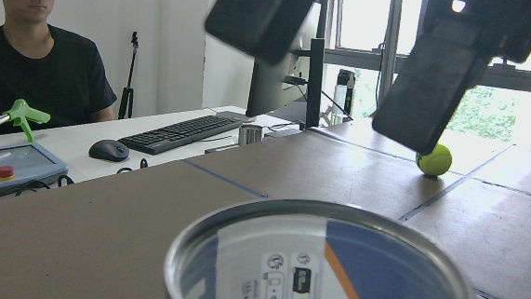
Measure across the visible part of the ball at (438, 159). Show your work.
True size ~ 6.2 cm
Opposite edges: (420, 168), (450, 154)
Size in the image = sqrt((450 - 420)**2 + (168 - 154)**2) = 33 px
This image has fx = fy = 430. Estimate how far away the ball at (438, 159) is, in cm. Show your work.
Distance = focal length * true size / size in the image = 430 * 6.2 / 33 = 80.8 cm
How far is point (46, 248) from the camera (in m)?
0.488
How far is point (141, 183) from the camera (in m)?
0.699
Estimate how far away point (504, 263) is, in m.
0.534
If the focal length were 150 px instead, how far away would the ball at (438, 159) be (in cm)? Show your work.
Distance = focal length * true size / size in the image = 150 * 6.2 / 33 = 28.2 cm
